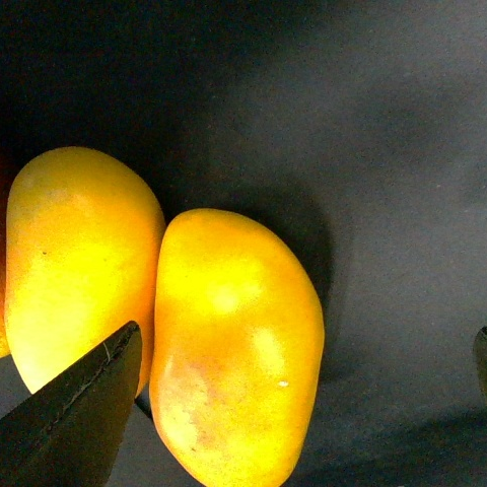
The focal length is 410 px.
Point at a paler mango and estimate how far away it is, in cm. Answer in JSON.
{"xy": [80, 264], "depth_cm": 12.4}
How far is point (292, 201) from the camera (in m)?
0.152
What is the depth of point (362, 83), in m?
0.127
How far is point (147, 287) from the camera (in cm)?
13.8
